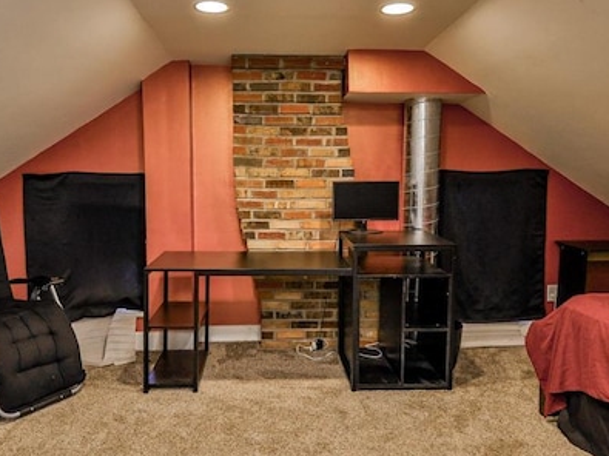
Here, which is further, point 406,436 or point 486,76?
point 486,76

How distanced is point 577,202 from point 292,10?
2719mm

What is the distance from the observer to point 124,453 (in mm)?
2460

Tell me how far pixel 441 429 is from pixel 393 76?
2.22 metres

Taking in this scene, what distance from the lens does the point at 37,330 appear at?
2949mm

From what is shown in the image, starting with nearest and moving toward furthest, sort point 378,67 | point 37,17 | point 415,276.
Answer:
point 37,17 → point 415,276 → point 378,67

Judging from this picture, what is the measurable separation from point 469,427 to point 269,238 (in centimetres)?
185

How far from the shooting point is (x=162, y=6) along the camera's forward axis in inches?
115

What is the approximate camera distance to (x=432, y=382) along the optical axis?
11.0 ft

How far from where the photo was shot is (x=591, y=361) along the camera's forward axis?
100 inches

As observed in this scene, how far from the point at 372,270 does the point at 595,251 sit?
164 centimetres

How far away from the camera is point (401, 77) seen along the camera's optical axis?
3851 mm

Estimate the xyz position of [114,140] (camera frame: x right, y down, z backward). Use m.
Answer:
(-1.37, -0.63, -4.17)

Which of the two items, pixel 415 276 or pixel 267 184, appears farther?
pixel 267 184

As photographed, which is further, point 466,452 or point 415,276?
point 415,276

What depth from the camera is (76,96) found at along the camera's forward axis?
3450 millimetres

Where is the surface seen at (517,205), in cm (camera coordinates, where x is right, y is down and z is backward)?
(157, -16, -440)

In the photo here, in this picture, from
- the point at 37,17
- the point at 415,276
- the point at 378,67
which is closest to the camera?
the point at 37,17

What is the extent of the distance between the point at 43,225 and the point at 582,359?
137 inches

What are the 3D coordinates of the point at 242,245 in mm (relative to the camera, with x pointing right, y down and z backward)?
(-451, 130, -4192)

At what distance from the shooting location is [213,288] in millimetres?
4222

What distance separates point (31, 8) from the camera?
2299 millimetres

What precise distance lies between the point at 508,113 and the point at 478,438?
2195 millimetres
